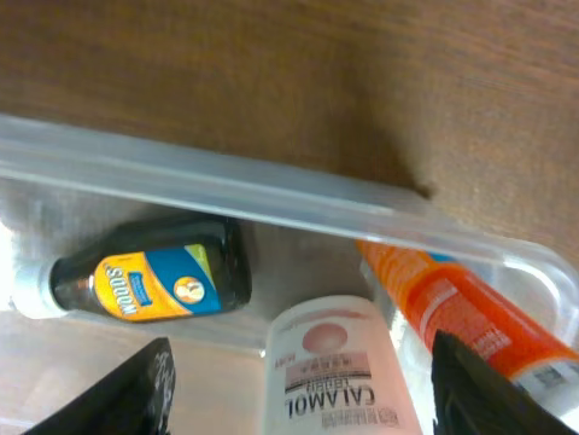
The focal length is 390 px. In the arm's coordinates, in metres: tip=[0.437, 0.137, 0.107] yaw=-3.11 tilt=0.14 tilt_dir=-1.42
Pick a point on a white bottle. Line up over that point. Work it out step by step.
White bottle: at (337, 393)
Where the gripper would land: (292, 220)
Offset right in the image ≈ 0.018 m
Offset up in the image ≈ -0.049 m
Image right, in the arm's axes = (cos(yaw), sin(yaw)) = (cos(-3.11), sin(-3.11)) = (-1.000, -0.032)
Image up, in the arm's axes = (-sin(yaw), cos(yaw)) = (0.032, -1.000)
Move = offset right × image right + offset up × image up = 0.018 × (-1.000, -0.032) + (-0.049) × (0.032, -1.000) = (-0.020, 0.048) m
Goal = tip + move = (0.437, 0.137) + (-0.020, 0.048) = (0.417, 0.185) m
Length of the move = √((-0.020)² + 0.048²) = 0.052 m
Already lined up (within 0.02 m)? 0.052 ≥ 0.02, so no
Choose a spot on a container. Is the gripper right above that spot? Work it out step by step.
Container: at (23, 186)
Where the gripper would land: (292, 220)
Offset right in the image ≈ -0.141 m
Offset up in the image ≈ 0.016 m
Image right, in the arm's axes = (cos(yaw), sin(yaw)) = (cos(-3.11), sin(-3.11)) = (-1.000, -0.032)
Image up, in the arm's axes = (-sin(yaw), cos(yaw)) = (0.032, -1.000)
Move = offset right × image right + offset up × image up = -0.141 × (-1.000, -0.032) + 0.016 × (0.032, -1.000) = (0.142, -0.011) m
Goal = tip + move = (0.437, 0.137) + (0.142, -0.011) = (0.579, 0.126) m
Length of the move = √(0.142² + (-0.011)²) = 0.142 m
Lined up (within 0.02 m)? 0.142 ≥ 0.02, so no
